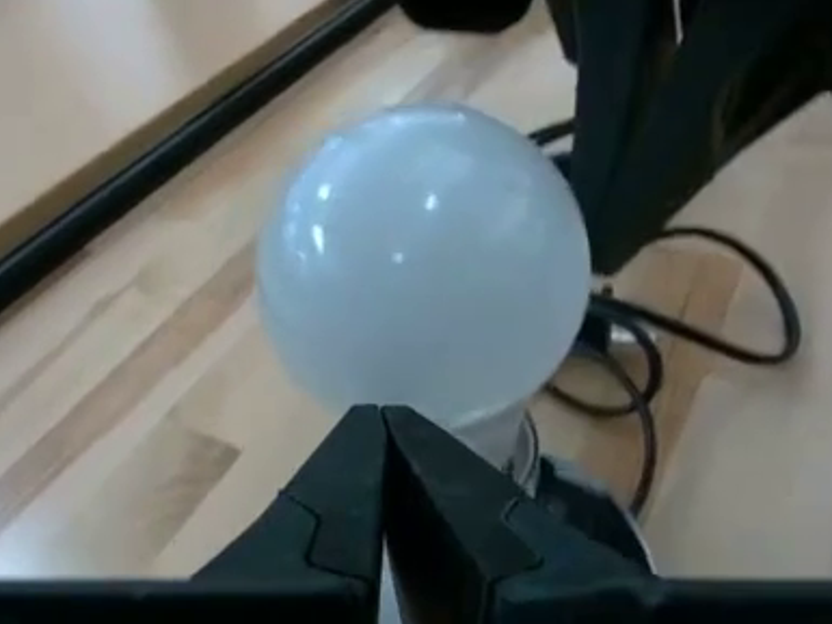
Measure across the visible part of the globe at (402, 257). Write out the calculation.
Real size ~ 5.4 cm
Edges: (277, 204), (575, 331)
Size in pixels = sqrt((575 - 277)**2 + (331 - 204)**2) = 324 px
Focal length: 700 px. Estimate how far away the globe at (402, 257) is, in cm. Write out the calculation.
Distance = focal length * real size / size in pixels = 700 * 5.4 / 324 = 11.7 cm
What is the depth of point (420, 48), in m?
0.54
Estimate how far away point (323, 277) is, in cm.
11.0
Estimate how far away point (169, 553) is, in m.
0.24
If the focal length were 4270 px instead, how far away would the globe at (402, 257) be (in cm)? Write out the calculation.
Distance = focal length * real size / size in pixels = 4270 * 5.4 / 324 = 71.2 cm
